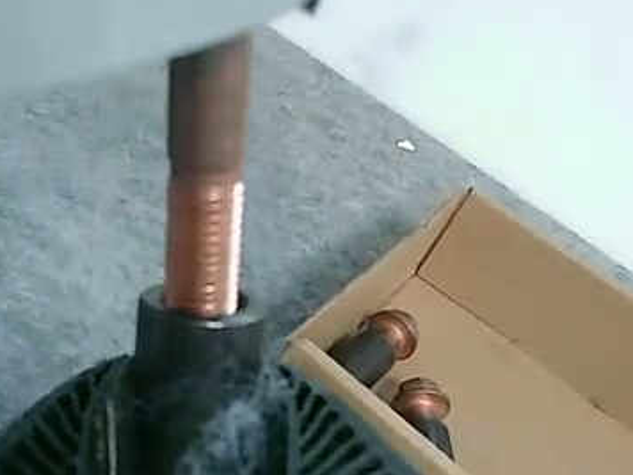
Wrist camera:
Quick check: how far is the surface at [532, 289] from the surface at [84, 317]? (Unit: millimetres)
186

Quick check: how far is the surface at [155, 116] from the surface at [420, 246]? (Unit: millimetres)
146

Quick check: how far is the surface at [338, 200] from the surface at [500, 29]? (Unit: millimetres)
146

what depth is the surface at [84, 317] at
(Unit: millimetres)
271

